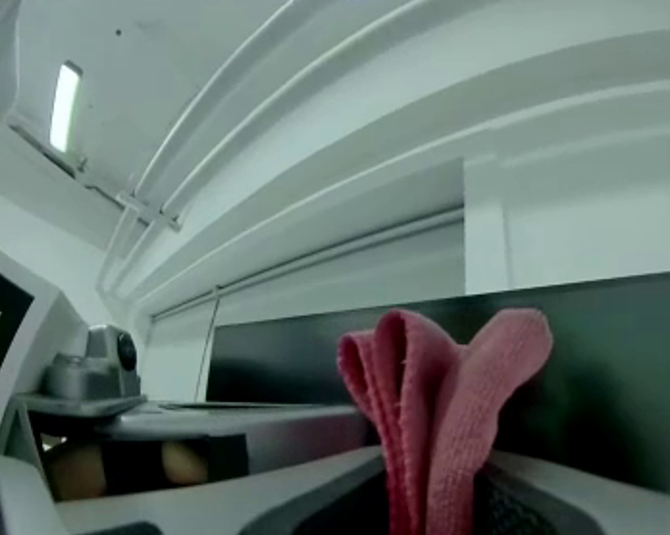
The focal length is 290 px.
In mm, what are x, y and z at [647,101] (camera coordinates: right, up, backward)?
(769, 500, -440)

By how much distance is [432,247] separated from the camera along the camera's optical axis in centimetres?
92.6

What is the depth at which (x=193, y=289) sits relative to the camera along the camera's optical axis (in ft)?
7.496

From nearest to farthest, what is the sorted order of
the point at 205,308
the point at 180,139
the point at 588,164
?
1. the point at 588,164
2. the point at 180,139
3. the point at 205,308

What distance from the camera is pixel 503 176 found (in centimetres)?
65.2

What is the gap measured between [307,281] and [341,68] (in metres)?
0.842

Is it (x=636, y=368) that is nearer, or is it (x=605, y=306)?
(x=636, y=368)

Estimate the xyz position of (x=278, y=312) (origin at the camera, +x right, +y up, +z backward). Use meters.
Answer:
(-0.269, -0.207, -1.395)

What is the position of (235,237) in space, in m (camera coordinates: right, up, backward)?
(-0.564, 0.172, -1.715)

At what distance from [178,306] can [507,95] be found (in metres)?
2.867

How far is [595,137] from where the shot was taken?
51.5 cm

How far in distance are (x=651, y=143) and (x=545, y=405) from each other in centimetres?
75.1

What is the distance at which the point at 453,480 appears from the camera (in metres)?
0.067

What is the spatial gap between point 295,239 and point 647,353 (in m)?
1.290

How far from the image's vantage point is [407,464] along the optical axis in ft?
0.242

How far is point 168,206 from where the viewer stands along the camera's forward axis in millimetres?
1676

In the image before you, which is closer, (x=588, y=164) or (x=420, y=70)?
(x=588, y=164)

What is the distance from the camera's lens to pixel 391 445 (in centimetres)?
8.2

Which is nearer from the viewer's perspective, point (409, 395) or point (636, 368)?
point (409, 395)

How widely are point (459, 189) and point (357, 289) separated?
50.5cm

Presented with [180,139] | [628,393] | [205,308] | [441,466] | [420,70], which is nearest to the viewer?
[441,466]

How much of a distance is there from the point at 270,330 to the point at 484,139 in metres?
0.752

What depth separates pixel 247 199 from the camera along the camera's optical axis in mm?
1459
